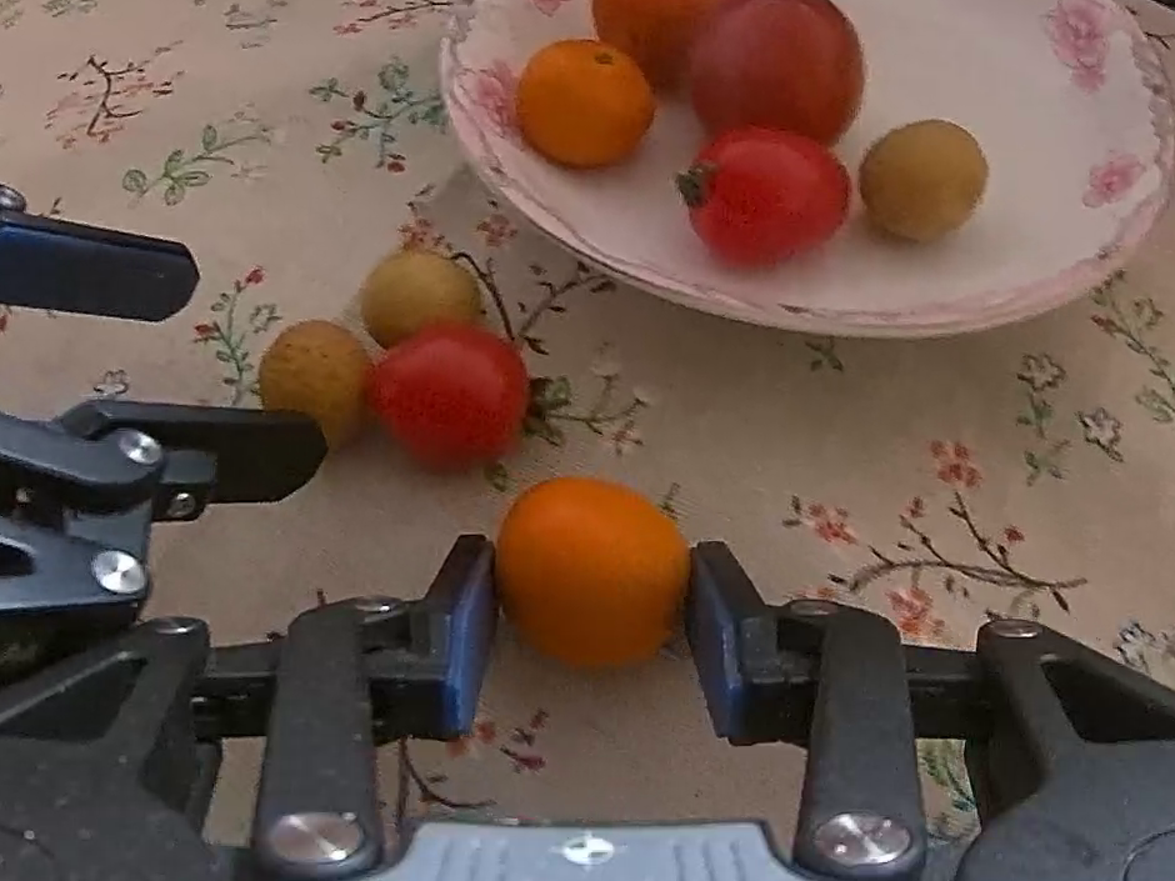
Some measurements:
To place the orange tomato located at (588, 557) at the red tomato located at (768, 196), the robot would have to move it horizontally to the right in the image.
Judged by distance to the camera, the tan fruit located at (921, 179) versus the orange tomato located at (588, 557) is farther.
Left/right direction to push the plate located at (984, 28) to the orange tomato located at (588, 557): left.
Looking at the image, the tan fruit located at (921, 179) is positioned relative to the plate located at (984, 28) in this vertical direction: down.
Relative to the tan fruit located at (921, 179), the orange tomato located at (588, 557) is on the left in the image.
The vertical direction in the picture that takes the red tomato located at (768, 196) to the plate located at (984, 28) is up.
